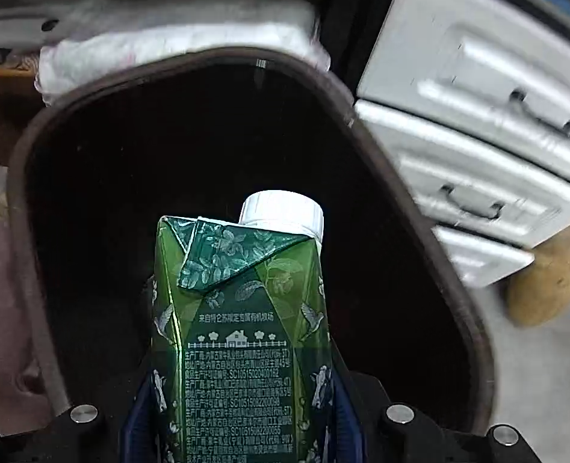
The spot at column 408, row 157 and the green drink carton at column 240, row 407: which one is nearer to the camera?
The green drink carton at column 240, row 407
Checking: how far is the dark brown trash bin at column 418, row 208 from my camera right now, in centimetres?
19.6cm
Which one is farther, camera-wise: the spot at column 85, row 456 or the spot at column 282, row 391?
The spot at column 282, row 391
